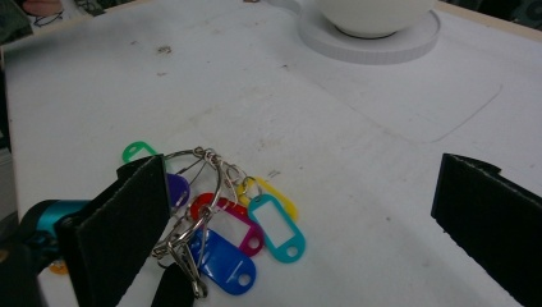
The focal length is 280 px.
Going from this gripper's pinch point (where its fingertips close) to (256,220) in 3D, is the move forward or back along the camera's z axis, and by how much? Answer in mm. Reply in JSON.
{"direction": "forward", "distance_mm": 65}

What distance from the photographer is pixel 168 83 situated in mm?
295

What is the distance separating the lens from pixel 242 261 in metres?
0.162

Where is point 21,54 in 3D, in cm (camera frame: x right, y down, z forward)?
(-32.4, -12.8, 35.9)

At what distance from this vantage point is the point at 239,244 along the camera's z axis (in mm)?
170

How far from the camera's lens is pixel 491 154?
20.9 cm

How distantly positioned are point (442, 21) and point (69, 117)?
1.466 ft

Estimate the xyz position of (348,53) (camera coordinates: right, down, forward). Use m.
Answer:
(0.083, -0.107, 0.298)

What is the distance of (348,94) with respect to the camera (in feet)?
0.874

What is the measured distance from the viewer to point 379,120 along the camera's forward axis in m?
0.240

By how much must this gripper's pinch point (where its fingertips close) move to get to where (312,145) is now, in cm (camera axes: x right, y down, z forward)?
(2.5, -1.3, 11.3)

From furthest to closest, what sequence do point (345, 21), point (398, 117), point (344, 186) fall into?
1. point (345, 21)
2. point (398, 117)
3. point (344, 186)

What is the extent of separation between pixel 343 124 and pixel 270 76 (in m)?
0.100

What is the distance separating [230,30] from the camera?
369mm

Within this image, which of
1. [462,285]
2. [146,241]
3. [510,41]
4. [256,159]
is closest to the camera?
[146,241]

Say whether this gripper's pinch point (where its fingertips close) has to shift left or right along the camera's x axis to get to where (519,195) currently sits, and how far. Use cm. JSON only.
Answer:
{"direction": "right", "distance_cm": 5.0}

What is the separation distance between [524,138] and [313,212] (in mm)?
182

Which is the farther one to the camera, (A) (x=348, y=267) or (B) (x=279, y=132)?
(B) (x=279, y=132)

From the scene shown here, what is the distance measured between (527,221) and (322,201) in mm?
131

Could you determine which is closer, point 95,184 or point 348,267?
point 348,267

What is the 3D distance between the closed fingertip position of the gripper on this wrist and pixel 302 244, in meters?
0.076

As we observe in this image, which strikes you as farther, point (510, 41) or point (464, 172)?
point (510, 41)

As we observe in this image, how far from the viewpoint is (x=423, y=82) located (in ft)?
0.892

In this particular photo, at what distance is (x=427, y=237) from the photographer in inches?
6.70

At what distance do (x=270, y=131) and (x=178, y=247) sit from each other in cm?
12.0

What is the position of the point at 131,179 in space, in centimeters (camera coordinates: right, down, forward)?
(-3.6, 0.7, 7.1)

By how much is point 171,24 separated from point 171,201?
308mm
